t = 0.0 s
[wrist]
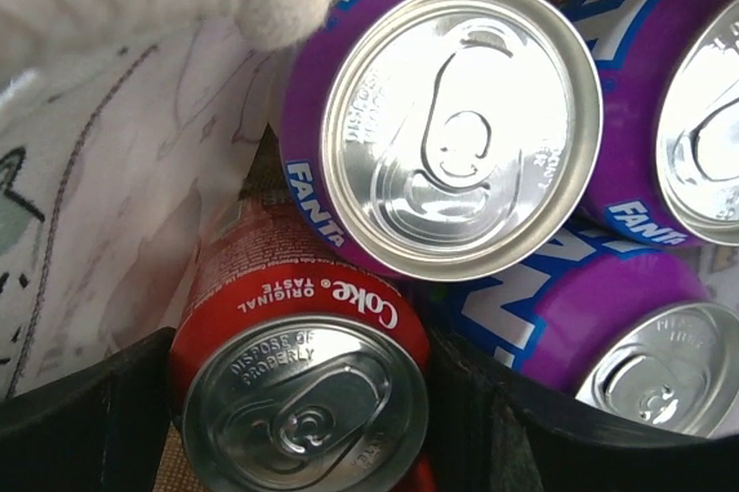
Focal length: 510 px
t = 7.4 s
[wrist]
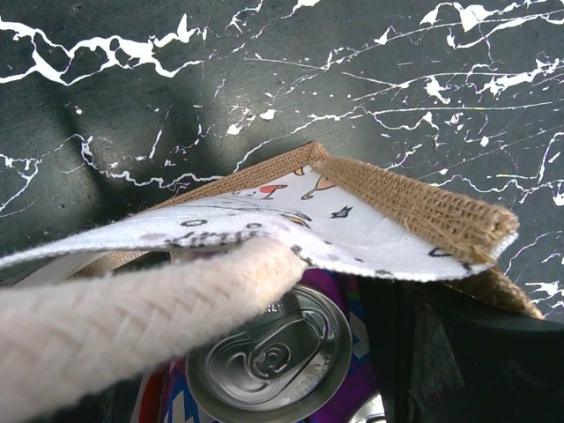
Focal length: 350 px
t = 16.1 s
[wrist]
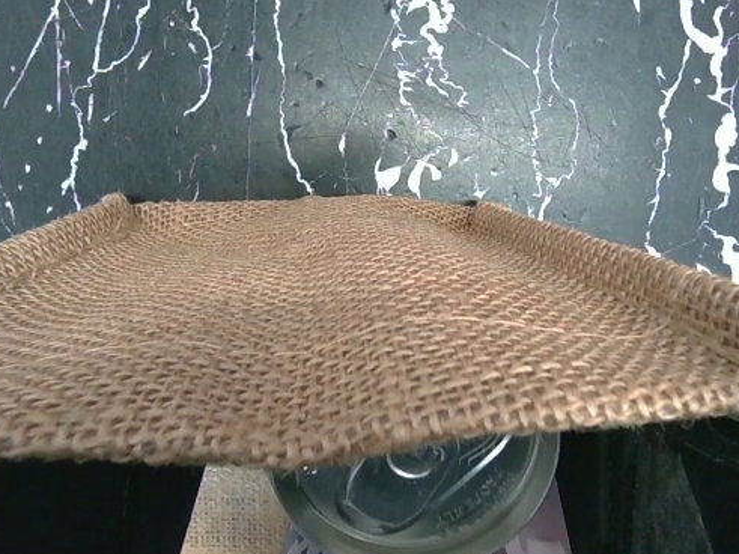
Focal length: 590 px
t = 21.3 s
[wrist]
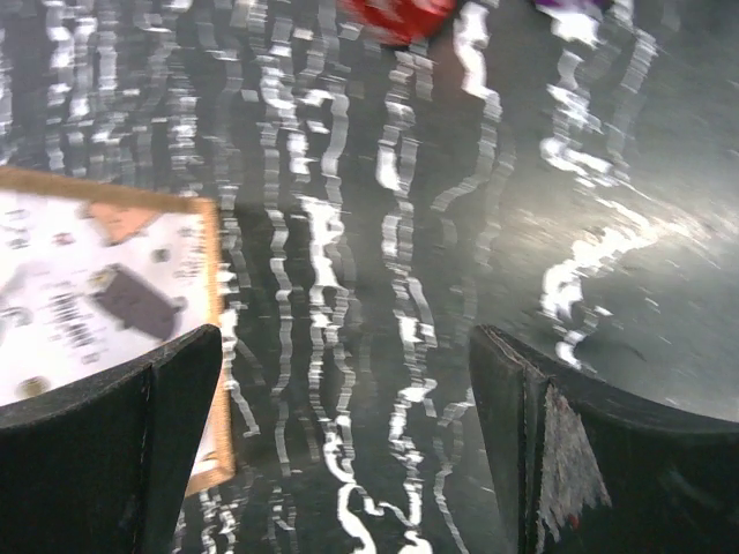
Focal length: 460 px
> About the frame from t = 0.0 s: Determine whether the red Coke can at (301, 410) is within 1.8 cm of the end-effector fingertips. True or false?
False.
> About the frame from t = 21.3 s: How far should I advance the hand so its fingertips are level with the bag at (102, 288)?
9.4 cm.
